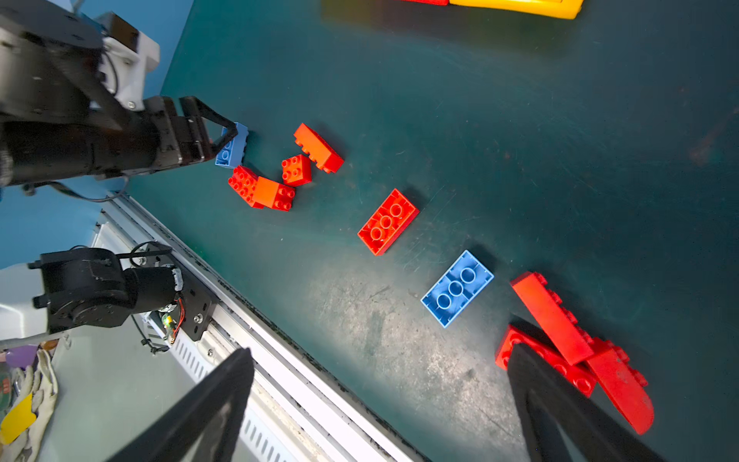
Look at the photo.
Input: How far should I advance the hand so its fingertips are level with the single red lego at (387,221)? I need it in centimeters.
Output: 19.3cm
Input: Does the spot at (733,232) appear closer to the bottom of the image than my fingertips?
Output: no
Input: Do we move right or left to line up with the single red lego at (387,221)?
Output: right
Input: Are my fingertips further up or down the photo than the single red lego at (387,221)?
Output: down
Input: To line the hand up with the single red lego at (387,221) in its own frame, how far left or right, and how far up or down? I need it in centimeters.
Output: 2.3cm right / 4.8cm down
